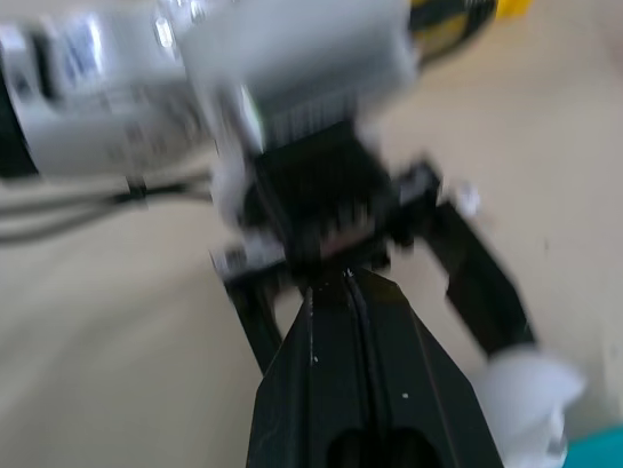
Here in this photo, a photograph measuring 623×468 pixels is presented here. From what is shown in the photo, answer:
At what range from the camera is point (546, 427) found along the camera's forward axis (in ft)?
0.343

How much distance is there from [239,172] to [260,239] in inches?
0.90

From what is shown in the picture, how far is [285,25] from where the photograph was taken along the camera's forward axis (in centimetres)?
10.1

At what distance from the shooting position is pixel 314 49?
10.5cm

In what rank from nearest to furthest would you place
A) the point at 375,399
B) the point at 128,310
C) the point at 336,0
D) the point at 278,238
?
the point at 375,399 → the point at 336,0 → the point at 278,238 → the point at 128,310

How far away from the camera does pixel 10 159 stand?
0.525 feet

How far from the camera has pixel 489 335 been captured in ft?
0.454

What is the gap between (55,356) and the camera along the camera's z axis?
21.3 centimetres

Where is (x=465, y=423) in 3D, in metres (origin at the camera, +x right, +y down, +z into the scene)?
(0.021, 0.026, 0.059)

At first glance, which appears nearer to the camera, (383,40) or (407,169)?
(383,40)

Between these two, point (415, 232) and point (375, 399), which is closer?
point (375, 399)

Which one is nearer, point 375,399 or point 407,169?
point 375,399

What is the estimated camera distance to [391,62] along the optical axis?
0.114 m

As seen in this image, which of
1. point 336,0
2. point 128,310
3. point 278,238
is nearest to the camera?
point 336,0

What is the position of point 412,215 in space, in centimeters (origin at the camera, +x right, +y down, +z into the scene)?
(3.4, -0.6, 14.9)

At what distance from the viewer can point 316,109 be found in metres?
0.121

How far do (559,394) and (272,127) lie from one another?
10.1 cm

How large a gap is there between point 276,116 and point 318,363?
73mm

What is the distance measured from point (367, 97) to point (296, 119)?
0.021m

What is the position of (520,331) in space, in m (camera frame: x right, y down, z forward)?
(0.064, 0.030, 0.132)

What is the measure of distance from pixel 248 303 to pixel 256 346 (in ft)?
0.044

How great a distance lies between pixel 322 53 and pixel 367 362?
74 millimetres

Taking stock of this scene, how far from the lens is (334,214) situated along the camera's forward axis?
121 millimetres
